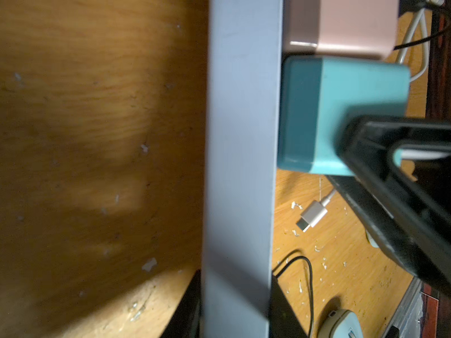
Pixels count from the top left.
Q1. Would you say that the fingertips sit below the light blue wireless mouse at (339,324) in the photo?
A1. No.

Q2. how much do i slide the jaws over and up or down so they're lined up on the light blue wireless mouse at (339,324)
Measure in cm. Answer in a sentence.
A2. In the plane at right angles to the fingers, the tool must move to align with the light blue wireless mouse at (339,324) by 11.5 cm right and 13.7 cm down.

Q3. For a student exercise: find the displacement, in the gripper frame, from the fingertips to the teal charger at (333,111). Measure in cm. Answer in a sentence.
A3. Expressed in the hand's own frame, the displacement to the teal charger at (333,111) is 3.7 cm right, 7.5 cm up and 0.7 cm forward.

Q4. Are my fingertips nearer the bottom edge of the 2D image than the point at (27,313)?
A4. No.

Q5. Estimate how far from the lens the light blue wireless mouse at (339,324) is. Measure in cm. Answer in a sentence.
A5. The light blue wireless mouse at (339,324) has a depth from the camera of 20.0 cm.

